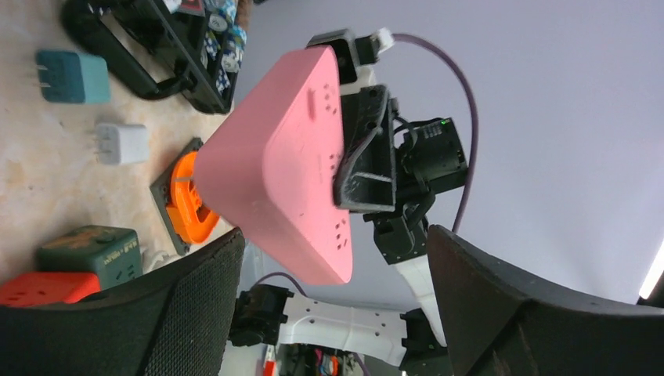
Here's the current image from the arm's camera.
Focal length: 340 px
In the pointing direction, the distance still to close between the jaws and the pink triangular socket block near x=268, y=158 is 0.9 cm.
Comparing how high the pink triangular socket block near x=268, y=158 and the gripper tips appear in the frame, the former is higher.
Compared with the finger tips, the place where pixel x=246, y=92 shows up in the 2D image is higher.
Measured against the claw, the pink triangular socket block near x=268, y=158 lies left.
